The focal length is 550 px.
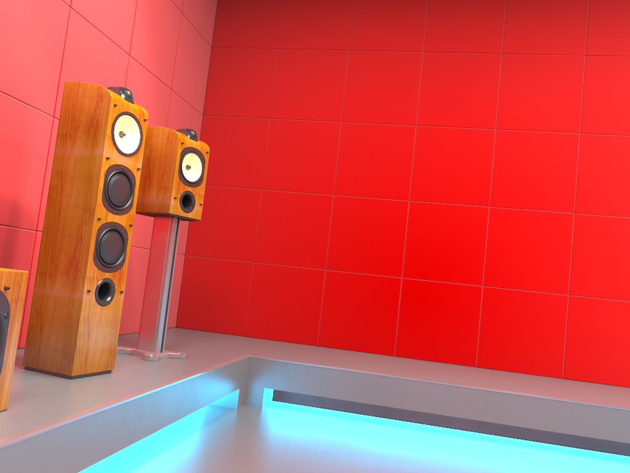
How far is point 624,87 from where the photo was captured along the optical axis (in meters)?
3.36

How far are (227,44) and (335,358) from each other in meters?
2.34

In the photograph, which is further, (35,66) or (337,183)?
(337,183)

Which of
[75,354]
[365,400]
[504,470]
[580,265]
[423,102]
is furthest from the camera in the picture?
[423,102]

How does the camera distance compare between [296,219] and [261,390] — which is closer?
[261,390]

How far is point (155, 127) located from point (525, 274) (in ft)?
7.59

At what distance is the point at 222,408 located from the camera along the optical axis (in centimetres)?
269

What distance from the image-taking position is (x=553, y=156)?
3393 mm

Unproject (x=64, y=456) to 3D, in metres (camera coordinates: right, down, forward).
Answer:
(-0.63, 0.55, 1.37)

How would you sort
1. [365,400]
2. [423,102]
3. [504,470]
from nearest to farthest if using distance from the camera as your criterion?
1. [504,470]
2. [365,400]
3. [423,102]

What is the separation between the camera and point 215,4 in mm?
3907

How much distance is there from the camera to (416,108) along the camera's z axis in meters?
3.59

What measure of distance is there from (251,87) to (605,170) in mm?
2363

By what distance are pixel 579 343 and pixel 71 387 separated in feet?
9.21

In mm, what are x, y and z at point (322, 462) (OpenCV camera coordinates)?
(29, 842, 2031)

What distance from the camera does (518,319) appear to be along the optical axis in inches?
131

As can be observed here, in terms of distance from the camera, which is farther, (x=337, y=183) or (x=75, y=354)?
(x=337, y=183)

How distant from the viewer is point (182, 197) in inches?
96.8

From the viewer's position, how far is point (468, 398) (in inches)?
102

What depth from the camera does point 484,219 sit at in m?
3.43

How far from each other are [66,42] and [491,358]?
2863 millimetres

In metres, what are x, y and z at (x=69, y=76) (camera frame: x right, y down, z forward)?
(-1.10, -0.72, 2.45)

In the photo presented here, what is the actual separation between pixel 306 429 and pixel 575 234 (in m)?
2.04
